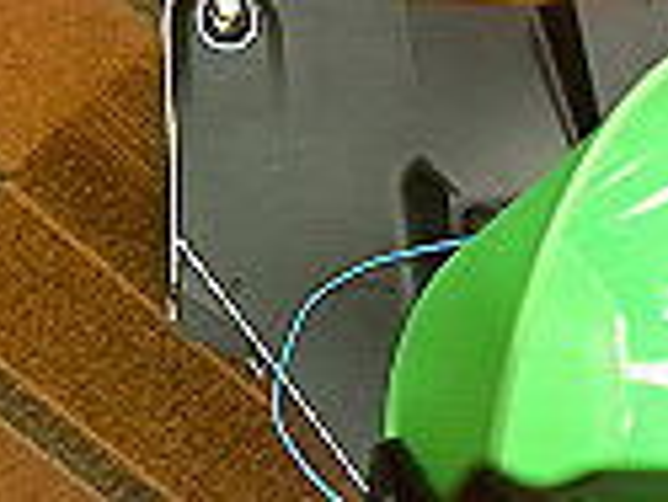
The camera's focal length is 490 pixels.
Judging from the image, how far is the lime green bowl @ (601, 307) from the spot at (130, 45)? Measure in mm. 717 mm
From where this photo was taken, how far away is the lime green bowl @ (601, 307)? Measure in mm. 178 mm
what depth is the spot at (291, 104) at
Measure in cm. 43.4 cm
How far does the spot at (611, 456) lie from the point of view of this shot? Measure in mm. 174 mm
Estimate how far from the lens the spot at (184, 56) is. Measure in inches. 16.7 in
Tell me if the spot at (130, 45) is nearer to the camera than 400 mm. nope
